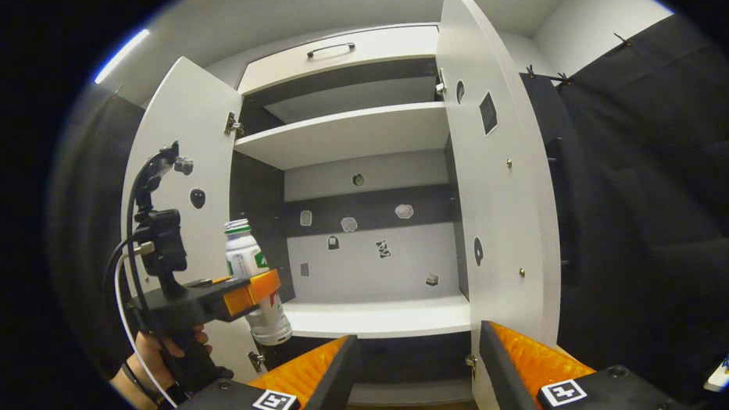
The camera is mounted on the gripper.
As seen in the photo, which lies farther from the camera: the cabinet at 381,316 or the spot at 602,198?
The spot at 602,198
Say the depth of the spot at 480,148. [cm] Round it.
Approx. 24 cm
